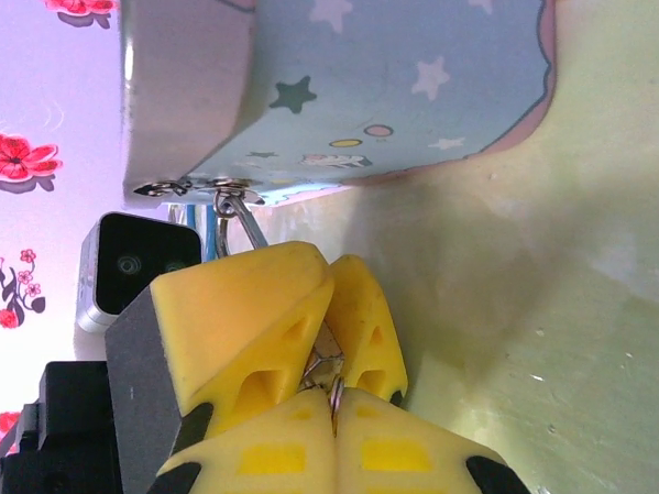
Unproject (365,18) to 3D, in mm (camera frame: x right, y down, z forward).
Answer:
(6, -35, 65)

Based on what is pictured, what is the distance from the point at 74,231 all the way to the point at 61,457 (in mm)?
633

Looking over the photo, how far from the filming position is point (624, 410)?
0.232ft

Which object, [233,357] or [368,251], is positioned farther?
[368,251]

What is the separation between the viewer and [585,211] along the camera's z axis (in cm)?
7.6

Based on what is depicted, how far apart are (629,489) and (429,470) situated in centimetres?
3.7

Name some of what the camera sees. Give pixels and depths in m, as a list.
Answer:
- key (332,396): 0.086 m

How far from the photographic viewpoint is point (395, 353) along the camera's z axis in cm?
11.3

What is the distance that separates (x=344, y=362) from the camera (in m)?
0.103

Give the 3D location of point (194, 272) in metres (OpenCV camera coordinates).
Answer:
(-0.030, 0.006, 0.094)

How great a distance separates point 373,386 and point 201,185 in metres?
0.074

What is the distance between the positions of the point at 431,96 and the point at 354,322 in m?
0.054

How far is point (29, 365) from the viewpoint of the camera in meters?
0.621

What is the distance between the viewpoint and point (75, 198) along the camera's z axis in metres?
0.652

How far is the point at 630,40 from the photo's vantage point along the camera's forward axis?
69 mm

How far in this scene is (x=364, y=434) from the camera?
7.2cm

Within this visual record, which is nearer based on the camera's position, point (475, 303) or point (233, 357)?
point (233, 357)

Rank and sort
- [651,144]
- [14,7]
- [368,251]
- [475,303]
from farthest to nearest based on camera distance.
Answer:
[14,7] → [368,251] → [475,303] → [651,144]
